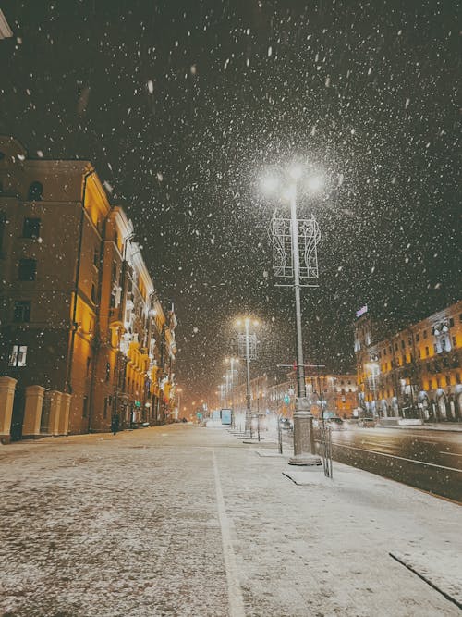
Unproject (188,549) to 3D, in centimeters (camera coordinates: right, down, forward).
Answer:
(-44, 251, 448)

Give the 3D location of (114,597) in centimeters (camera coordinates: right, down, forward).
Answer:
(-90, 222, 331)

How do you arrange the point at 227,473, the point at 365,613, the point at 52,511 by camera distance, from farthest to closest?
1. the point at 227,473
2. the point at 52,511
3. the point at 365,613

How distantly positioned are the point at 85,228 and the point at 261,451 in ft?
83.9

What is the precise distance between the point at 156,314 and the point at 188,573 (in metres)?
76.5

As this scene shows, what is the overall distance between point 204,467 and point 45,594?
879 cm

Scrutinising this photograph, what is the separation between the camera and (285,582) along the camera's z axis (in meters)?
3.65

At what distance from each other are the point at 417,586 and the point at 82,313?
1336 inches

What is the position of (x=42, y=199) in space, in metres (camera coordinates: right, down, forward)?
(-14.88, -8.59, 33.84)

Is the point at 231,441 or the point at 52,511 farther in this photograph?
the point at 231,441

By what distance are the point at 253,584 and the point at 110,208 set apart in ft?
139

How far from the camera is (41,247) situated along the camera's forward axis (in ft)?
108

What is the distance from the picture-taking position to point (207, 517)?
5.95m

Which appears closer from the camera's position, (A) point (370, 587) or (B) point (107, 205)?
(A) point (370, 587)

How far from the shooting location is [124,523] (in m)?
5.58

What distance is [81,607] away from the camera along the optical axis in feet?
10.3

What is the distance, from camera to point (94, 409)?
37656mm

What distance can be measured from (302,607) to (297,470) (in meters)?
8.19

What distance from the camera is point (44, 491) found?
766 cm

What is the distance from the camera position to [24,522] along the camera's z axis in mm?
5527

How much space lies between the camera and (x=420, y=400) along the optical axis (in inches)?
2667

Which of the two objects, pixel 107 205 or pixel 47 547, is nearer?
pixel 47 547

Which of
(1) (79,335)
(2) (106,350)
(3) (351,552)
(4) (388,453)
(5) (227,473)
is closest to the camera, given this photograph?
(3) (351,552)
